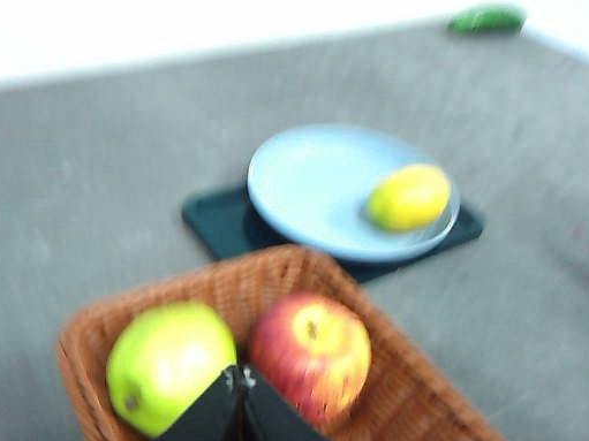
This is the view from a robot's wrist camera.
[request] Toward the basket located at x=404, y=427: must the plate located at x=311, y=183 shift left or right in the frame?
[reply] right
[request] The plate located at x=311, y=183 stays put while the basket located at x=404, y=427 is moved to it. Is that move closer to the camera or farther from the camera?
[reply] farther
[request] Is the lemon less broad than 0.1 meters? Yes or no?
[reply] yes
